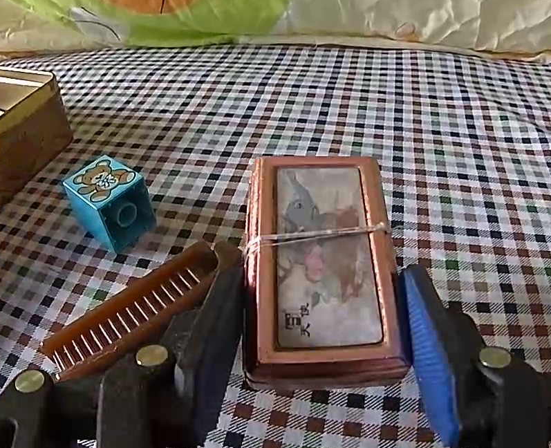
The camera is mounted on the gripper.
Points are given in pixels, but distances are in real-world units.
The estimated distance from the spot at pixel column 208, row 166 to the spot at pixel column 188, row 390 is 19.8 cm.
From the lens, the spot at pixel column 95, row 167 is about 21.5 cm away.
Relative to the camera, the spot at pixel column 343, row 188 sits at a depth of 12.8 cm.
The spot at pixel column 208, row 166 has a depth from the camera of 26.1 cm.
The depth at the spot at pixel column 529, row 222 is 20.5 cm.
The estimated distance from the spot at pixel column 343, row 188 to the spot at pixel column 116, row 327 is 10.8 cm.
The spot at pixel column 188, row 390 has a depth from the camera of 7.6 cm.
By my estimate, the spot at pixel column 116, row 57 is 41.1 cm from the camera.
